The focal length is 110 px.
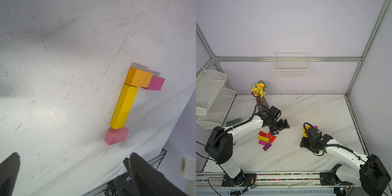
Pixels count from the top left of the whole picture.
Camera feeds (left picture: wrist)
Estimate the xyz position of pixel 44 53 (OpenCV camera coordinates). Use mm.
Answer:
(-63, -49, 119)

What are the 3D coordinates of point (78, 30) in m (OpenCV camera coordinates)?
(-0.025, -0.079, 0.135)

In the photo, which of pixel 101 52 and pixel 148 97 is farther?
pixel 148 97

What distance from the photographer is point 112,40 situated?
0.575 feet

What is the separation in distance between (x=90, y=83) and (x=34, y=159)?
0.147m

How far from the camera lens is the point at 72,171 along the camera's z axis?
9.39 inches

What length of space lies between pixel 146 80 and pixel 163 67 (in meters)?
0.089

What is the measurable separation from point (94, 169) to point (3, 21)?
32.4 centimetres

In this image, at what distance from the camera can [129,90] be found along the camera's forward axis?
0.226m

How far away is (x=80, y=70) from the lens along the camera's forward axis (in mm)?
158

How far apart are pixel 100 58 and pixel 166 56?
197 millimetres

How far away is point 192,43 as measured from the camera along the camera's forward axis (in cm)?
34.7

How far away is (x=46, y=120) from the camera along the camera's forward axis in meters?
0.152

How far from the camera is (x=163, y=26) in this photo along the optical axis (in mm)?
242

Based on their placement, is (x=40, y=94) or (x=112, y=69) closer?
(x=40, y=94)

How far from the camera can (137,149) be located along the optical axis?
0.421 metres
